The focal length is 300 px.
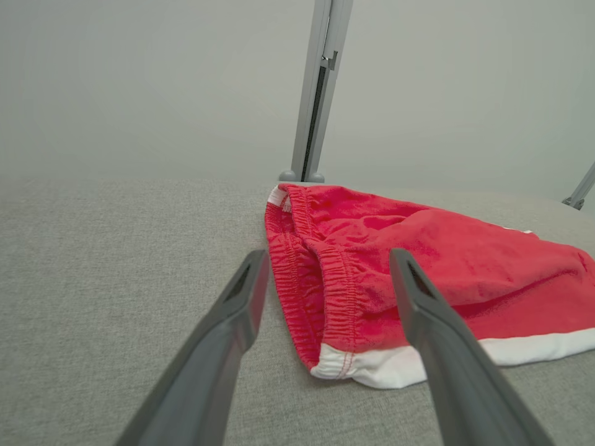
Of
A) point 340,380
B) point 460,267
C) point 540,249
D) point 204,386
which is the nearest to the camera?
point 204,386

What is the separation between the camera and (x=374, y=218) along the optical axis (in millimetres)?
270

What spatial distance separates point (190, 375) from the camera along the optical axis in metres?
0.06

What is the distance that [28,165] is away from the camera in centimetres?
62.5

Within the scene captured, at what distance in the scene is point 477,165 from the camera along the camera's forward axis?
0.83m

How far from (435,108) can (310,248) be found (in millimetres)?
676

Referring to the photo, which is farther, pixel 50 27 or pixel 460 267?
pixel 50 27

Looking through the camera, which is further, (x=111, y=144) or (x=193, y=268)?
(x=111, y=144)

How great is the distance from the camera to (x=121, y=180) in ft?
1.17

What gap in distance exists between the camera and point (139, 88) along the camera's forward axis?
0.59m

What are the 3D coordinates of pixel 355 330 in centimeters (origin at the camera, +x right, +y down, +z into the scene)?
(3.1, 5.8, 15.9)

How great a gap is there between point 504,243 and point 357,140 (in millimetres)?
535

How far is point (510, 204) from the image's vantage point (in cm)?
46.4

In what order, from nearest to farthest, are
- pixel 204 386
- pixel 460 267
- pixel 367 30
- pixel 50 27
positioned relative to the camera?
pixel 204 386
pixel 460 267
pixel 50 27
pixel 367 30

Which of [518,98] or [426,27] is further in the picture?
[518,98]

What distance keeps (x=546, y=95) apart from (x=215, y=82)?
83.3cm

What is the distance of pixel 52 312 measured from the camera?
0.614ft

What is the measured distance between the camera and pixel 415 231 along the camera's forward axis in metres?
0.22

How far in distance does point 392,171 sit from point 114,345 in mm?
743

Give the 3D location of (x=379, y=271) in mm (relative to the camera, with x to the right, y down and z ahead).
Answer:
(48, 29, 177)

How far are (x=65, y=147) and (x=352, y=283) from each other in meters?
0.67

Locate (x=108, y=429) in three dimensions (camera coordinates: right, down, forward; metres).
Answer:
(-0.085, 0.093, 0.139)

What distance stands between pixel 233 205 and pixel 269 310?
0.15 m
